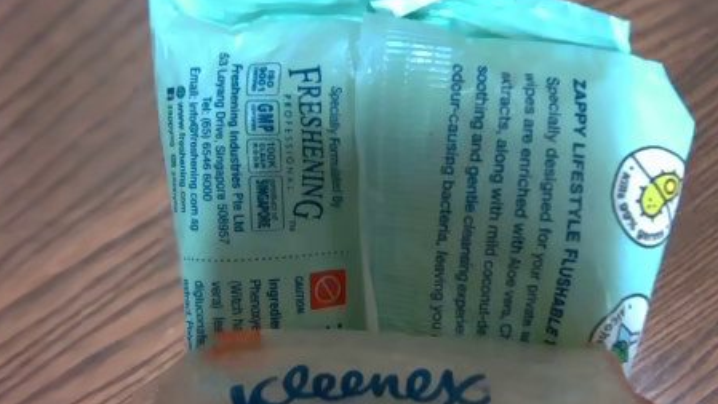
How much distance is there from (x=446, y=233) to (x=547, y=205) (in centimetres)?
1.3

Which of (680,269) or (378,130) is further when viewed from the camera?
(680,269)

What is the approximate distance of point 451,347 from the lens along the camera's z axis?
0.216 feet

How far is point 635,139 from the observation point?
63 millimetres

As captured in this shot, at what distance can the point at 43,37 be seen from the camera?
0.576 ft

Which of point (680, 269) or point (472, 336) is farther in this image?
point (680, 269)

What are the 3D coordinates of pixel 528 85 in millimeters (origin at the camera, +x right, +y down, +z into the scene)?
(21, -14, 64)

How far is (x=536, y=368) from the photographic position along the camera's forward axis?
6.3cm

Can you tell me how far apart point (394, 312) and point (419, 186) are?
1.7 centimetres

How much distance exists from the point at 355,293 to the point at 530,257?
23 mm

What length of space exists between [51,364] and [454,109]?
0.187m

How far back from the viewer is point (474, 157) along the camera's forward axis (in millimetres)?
64

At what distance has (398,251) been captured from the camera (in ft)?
0.221

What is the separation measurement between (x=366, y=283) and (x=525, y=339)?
0.88 inches

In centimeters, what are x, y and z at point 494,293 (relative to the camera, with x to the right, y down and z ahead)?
(1.8, 1.2, 6.6)

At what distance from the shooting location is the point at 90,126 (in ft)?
0.587

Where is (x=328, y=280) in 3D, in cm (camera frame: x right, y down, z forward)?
(-0.4, 1.1, 7.0)

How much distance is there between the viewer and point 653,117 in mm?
64

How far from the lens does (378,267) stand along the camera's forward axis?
68 millimetres

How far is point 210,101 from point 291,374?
0.121ft

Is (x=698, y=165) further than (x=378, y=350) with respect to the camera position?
Yes
